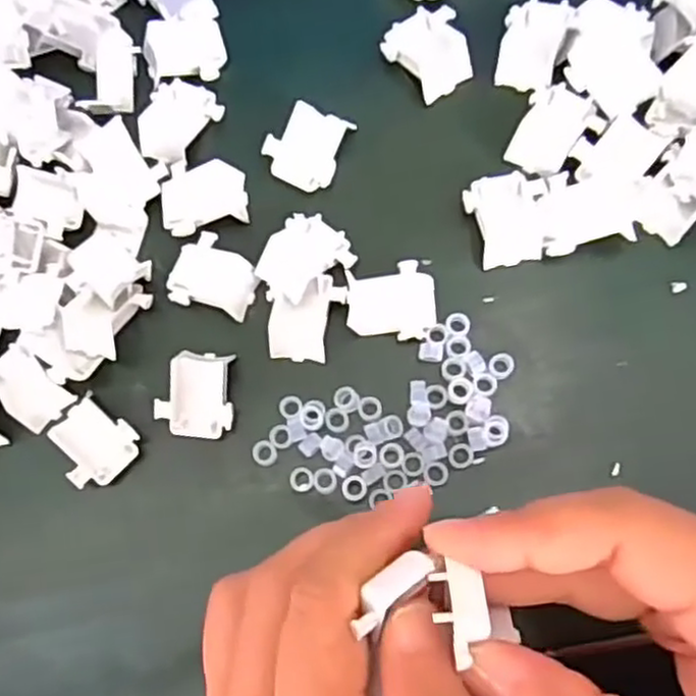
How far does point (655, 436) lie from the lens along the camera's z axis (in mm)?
265

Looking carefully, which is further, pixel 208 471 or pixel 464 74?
pixel 464 74

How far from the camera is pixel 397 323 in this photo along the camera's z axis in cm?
27.5

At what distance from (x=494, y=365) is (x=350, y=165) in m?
0.10

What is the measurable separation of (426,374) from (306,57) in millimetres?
142

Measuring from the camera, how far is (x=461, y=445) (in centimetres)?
26.3

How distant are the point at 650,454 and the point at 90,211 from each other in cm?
23.4

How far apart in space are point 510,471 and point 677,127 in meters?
0.14

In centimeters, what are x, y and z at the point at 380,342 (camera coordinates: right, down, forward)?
(1.2, -0.1, 27.6)

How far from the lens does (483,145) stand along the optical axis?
0.29 metres

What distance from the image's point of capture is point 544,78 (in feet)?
0.96

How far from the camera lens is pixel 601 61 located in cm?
29.0

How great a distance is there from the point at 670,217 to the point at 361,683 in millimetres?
200

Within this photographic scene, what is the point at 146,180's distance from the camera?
0.30 meters

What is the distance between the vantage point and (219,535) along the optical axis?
0.862ft

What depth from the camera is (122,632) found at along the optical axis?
0.25m

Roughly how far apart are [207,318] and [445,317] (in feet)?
0.30

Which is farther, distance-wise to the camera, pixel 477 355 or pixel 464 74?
pixel 464 74

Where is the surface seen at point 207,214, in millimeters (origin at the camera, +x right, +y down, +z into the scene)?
(-56, -52, 289)

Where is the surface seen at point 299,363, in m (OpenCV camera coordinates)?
(-0.019, 0.007, 0.278)
